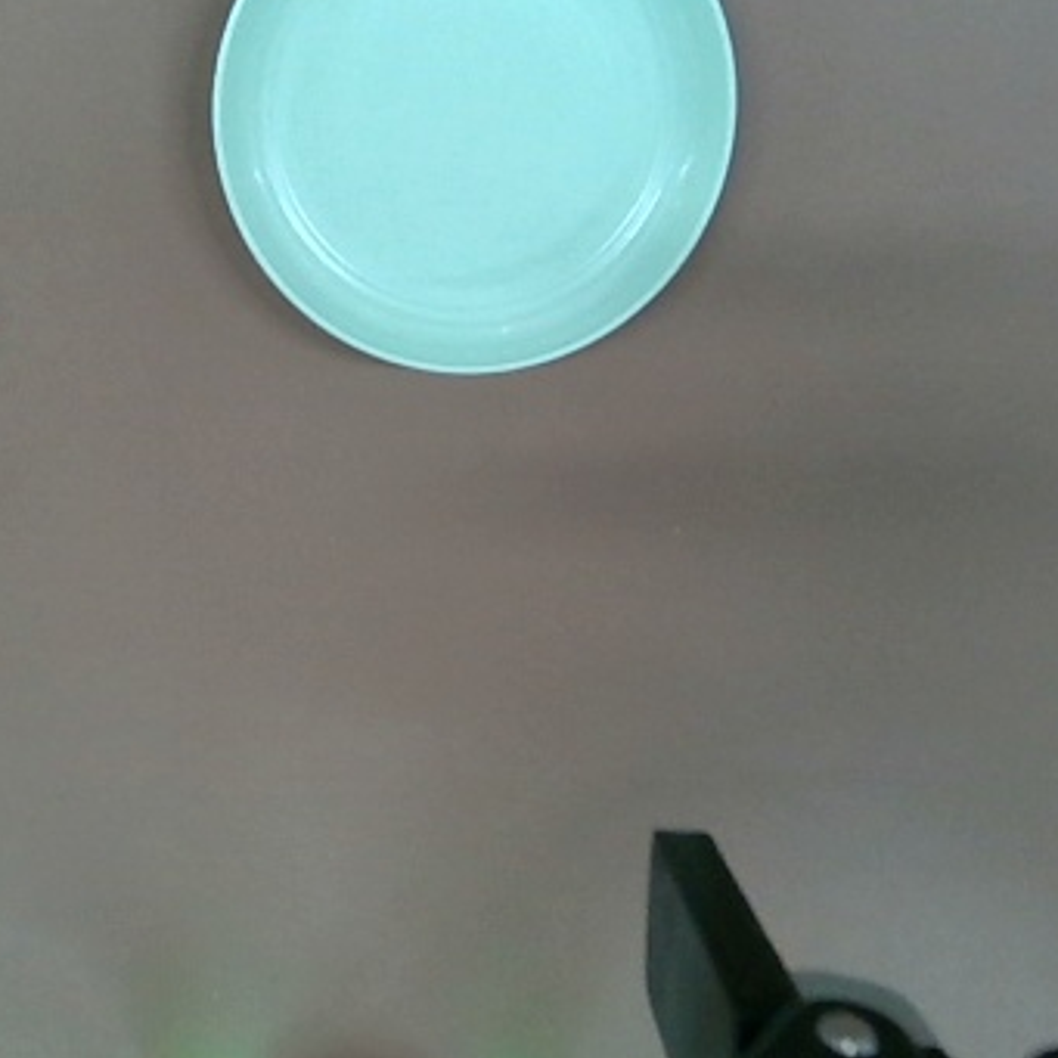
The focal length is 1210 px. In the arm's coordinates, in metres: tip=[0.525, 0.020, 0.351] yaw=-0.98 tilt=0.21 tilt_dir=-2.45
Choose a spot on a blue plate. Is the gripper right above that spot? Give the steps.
Blue plate: pixel (479, 72)
Where the gripper would land: (332, 301)
Error right in the image ≈ 0.059 m
Error up in the image ≈ 0.088 m
Image right, in the arm's axes = (cos(yaw), sin(yaw)) = (cos(-0.98), sin(-0.98)) = (0.557, -0.830)
Image up, in the arm's axes = (-sin(yaw), cos(yaw)) = (0.830, 0.557)
Move = error right × image right + error up × image up = 0.059 × (0.557, -0.830) + 0.088 × (0.830, 0.557) = (0.106, 0.000) m
Target = tip + move = (0.525, 0.020) + (0.106, 0.000) = (0.631, 0.020) m
Distance to move = √(0.106² + 0.000²) = 0.106 m
Lined up (within 0.02 m)? 0.106 ≥ 0.02, so no
